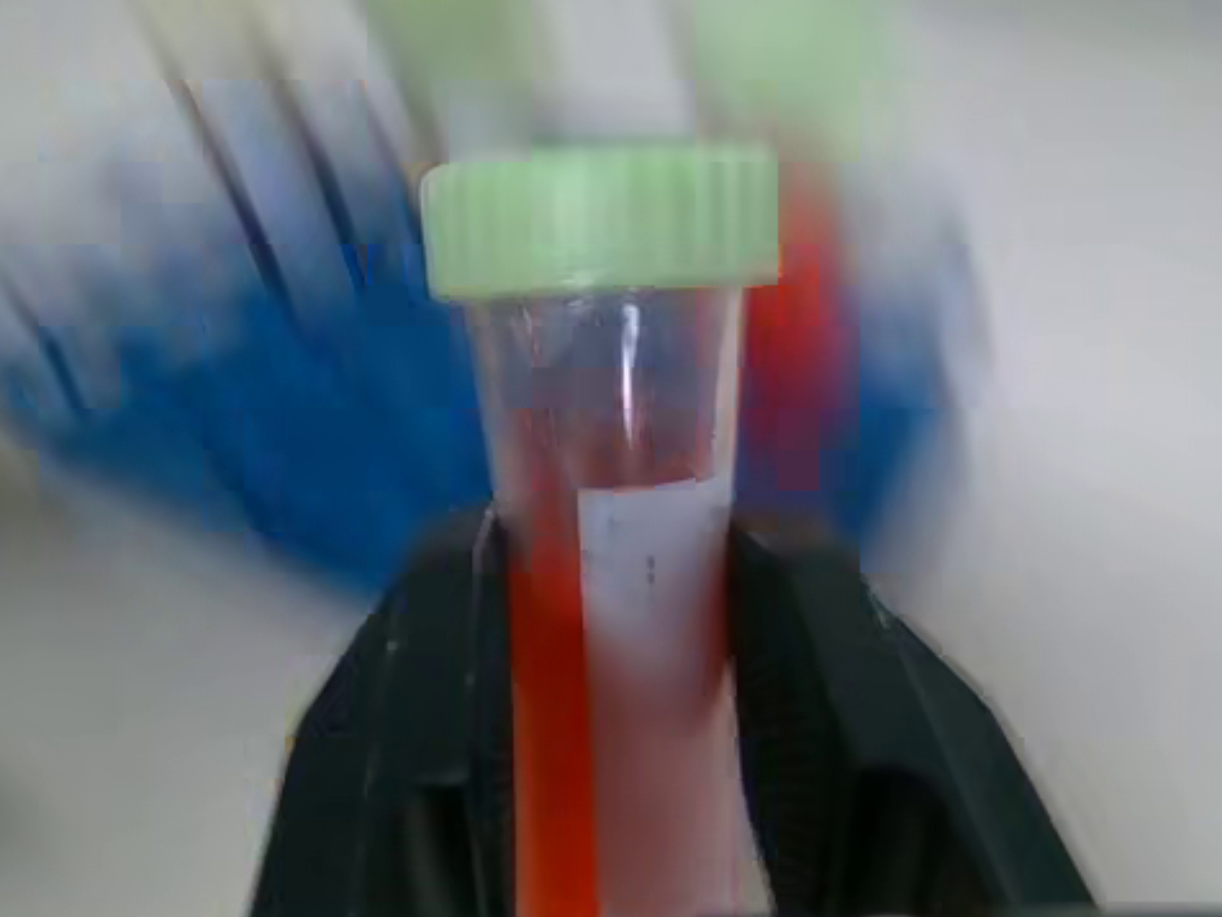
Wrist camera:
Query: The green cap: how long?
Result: about 3.0 cm
